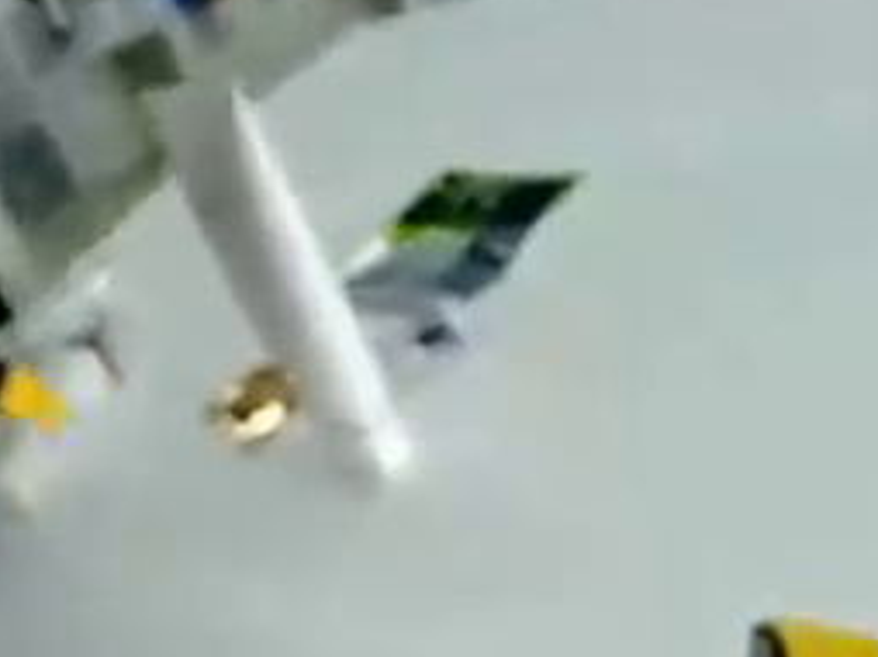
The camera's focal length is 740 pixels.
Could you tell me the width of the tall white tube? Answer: 39 millimetres
